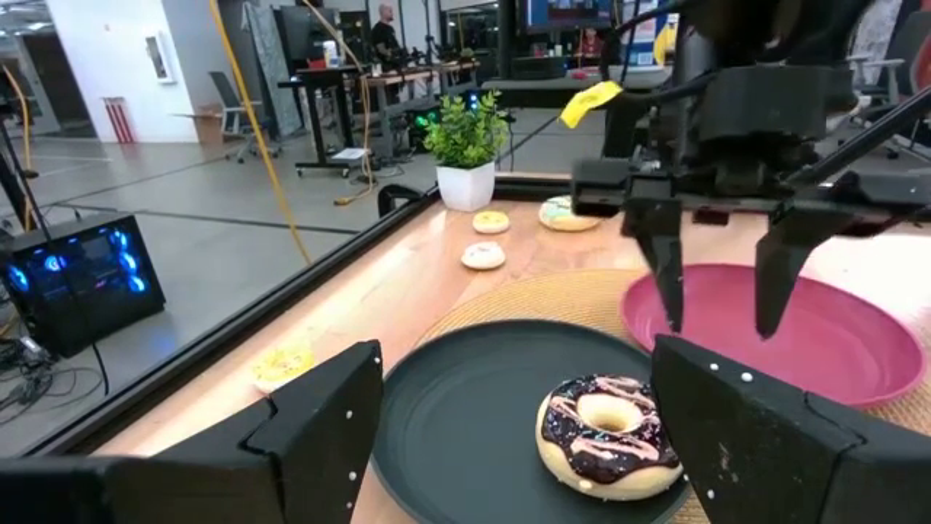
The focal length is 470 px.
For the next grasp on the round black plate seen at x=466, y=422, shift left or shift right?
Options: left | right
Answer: left
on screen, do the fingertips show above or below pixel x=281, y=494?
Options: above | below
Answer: above
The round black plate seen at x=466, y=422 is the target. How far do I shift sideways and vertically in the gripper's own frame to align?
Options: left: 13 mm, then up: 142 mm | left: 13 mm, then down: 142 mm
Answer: left: 13 mm, then down: 142 mm
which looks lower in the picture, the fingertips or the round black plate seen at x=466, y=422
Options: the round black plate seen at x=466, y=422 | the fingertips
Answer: the round black plate seen at x=466, y=422
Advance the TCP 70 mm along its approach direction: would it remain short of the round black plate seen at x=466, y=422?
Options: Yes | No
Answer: Yes
